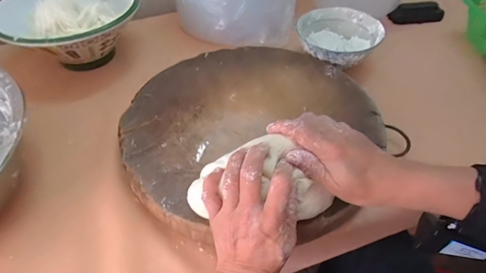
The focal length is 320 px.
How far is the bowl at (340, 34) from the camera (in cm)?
57.1
